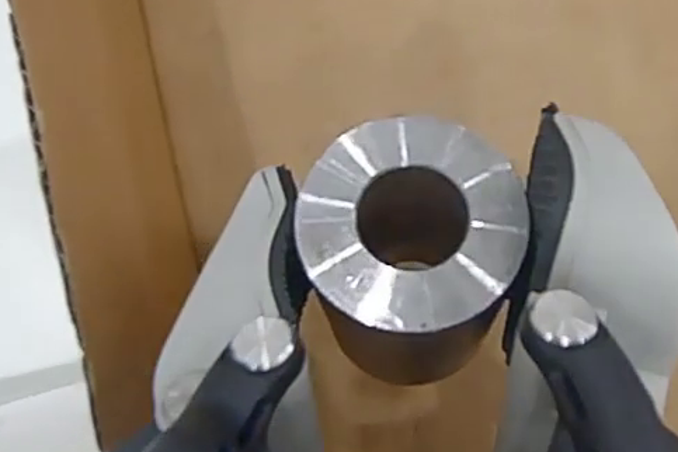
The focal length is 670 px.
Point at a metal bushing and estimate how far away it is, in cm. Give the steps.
Position in the image: (393, 303)
Edges: (300, 190), (504, 295)
Size in pixels = √((504 − 300)² + (295 − 190)²) = 229 px
True size ≈ 3.7 cm
Depth = focal length × true size / size in pixels = 670 × 3.7 / 229 = 10.8 cm
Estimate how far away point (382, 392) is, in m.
0.168
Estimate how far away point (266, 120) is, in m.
0.175
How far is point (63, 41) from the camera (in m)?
0.128
